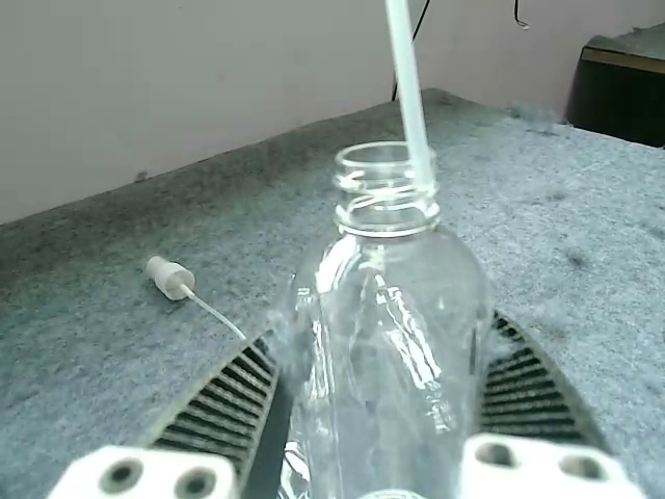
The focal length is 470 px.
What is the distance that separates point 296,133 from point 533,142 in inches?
11.27

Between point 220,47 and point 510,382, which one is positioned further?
point 220,47

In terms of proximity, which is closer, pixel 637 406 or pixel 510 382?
pixel 510 382

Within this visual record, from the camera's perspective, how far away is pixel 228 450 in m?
0.087

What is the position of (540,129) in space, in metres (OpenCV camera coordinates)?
(0.265, -0.152, 0.598)

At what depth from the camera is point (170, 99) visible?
0.473m

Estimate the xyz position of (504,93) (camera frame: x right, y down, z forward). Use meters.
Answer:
(0.327, -0.296, 0.895)

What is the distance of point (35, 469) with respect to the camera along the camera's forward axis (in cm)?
22.6

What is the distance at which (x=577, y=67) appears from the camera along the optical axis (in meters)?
1.070

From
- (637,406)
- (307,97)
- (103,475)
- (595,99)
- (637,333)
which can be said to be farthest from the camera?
(595,99)

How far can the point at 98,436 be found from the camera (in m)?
0.241

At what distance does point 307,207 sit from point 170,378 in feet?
0.699

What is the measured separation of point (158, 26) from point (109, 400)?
0.342 meters

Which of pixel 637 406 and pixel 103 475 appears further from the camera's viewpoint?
pixel 637 406

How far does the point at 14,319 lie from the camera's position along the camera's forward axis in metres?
0.314

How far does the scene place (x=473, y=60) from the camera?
2.592 feet

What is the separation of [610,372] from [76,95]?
462 millimetres

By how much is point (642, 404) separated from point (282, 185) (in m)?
0.342

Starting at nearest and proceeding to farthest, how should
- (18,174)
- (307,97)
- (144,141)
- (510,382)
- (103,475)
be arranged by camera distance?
(103,475), (510,382), (18,174), (144,141), (307,97)

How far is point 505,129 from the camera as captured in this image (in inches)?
23.62

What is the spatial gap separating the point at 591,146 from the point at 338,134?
299 mm

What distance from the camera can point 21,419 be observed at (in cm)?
24.9

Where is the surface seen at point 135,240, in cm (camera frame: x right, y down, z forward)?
(-16.4, -0.7, 39.3)
